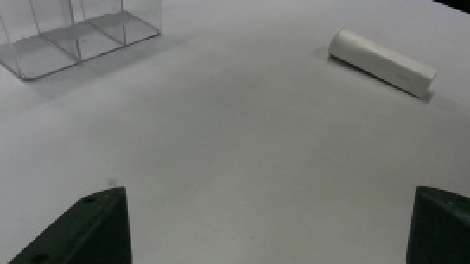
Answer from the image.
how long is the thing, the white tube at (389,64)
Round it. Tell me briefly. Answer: The longest side of the white tube at (389,64) is approximately 0.09m.
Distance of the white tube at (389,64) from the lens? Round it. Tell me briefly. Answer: The white tube at (389,64) sits 0.31m from the camera.
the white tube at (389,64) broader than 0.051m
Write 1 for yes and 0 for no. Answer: 0
